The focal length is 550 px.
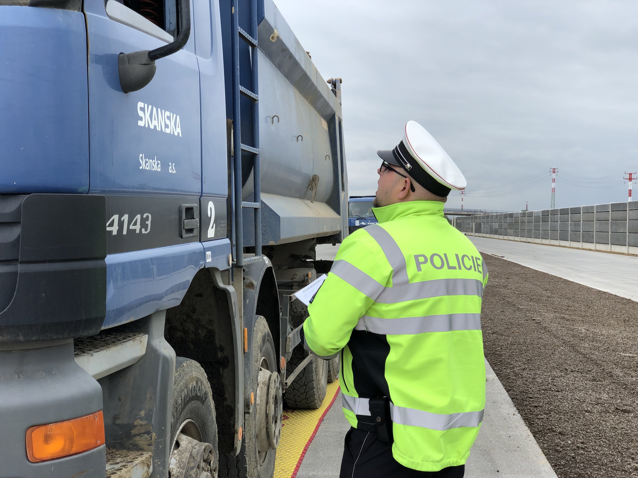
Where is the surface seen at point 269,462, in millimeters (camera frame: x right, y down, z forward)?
(-333, 1502, 3725)

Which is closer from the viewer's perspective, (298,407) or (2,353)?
(2,353)

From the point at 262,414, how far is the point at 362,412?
1580mm

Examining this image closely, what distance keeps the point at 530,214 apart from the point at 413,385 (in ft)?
144

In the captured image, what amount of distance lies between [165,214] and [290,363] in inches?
118

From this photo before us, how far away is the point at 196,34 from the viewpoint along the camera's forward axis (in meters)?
2.48

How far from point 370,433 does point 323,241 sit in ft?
17.2

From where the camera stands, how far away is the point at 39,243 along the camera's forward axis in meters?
1.37

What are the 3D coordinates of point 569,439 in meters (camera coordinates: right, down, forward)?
(2.12, 1.70, 4.70)

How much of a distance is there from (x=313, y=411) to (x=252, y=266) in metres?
2.66

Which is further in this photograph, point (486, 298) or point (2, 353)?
point (486, 298)

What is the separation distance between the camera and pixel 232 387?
9.25 ft

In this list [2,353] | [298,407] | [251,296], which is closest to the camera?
[2,353]

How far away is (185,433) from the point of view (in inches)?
89.9

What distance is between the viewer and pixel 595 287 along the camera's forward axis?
14.1 metres

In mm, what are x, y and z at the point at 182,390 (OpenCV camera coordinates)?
(-532, 592, 2158)

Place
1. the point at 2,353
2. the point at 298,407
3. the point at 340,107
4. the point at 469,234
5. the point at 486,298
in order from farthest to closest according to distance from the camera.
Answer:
the point at 469,234, the point at 486,298, the point at 340,107, the point at 298,407, the point at 2,353

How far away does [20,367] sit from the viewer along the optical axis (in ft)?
4.62

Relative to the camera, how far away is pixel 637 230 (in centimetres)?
2441

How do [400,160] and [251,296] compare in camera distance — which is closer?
[400,160]

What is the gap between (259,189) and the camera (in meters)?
3.43

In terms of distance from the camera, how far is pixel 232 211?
9.64 feet

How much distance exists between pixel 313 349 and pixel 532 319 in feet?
29.6
